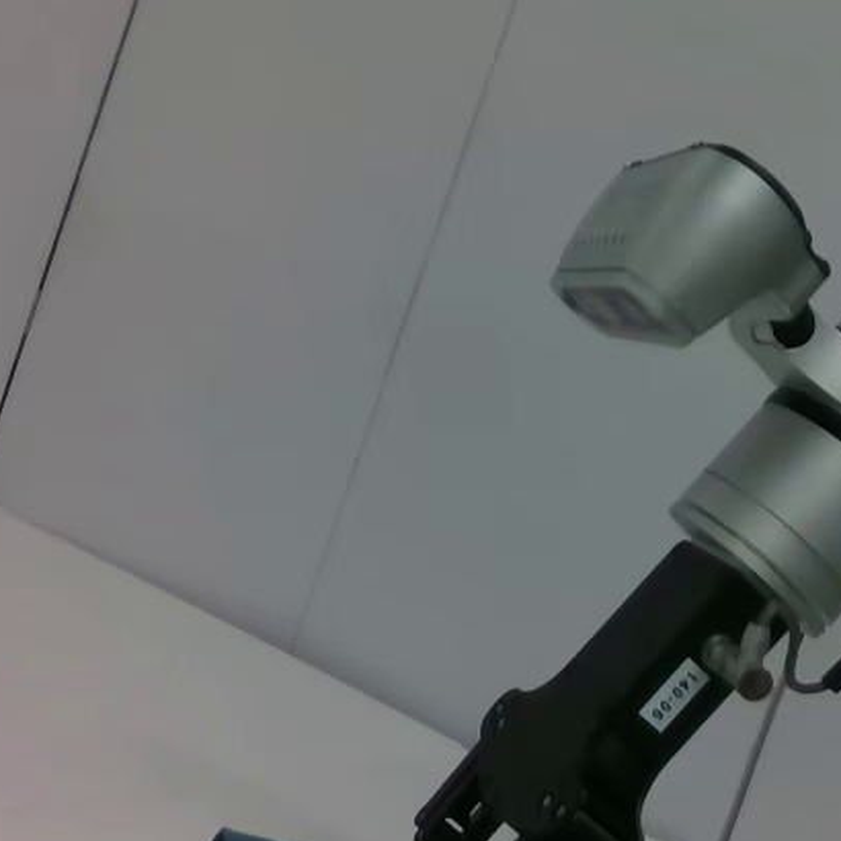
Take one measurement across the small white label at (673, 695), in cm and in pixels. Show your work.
Real span ≈ 2.5 cm
Edges: (649, 724), (698, 667)
Apparent span = sqrt((698 - 649)^2 + (724 - 667)^2) = 75 px
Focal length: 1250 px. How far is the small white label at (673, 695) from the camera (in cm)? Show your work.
Distance = focal length * real span / apparent span = 1250 * 2.5 / 75 = 41.7 cm
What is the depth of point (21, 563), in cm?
101.5
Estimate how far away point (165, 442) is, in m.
1.133
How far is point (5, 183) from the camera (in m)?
1.134
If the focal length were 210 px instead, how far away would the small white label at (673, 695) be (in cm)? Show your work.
Distance = focal length * real span / apparent span = 210 * 2.5 / 75 = 7.0 cm
